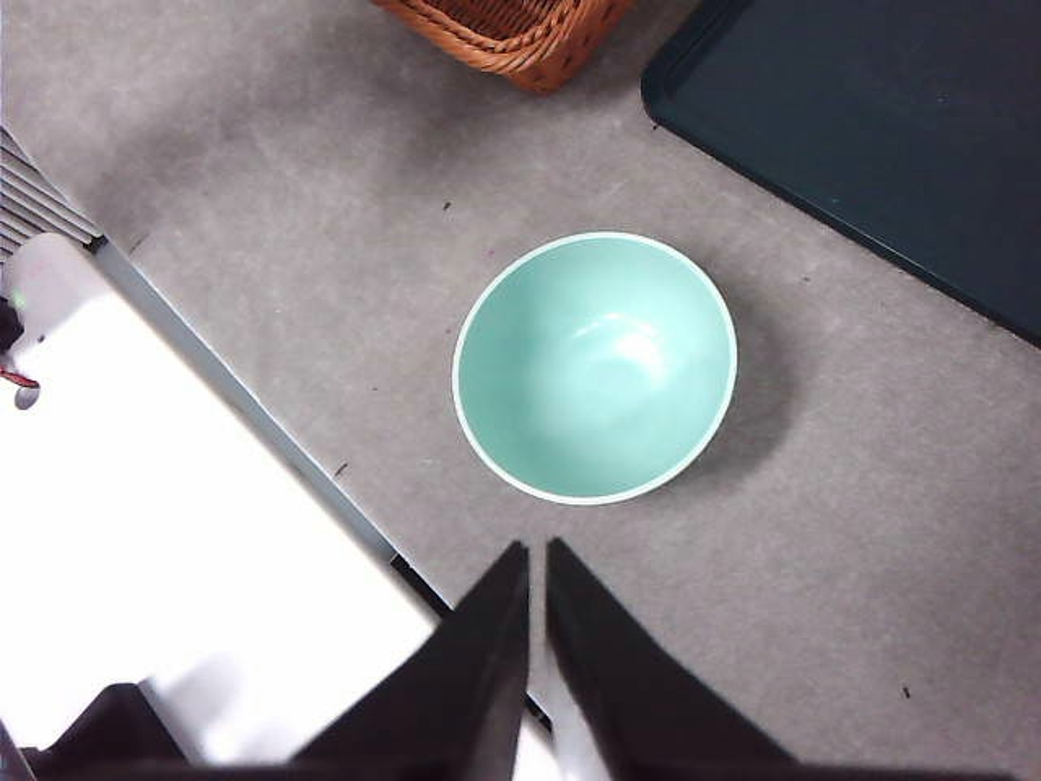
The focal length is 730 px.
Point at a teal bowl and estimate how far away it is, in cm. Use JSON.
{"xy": [594, 366], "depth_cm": 35.7}
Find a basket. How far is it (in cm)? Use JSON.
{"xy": [532, 41], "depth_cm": 35.9}
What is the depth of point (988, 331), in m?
0.318
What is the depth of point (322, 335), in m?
0.414
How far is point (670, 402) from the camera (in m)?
0.338
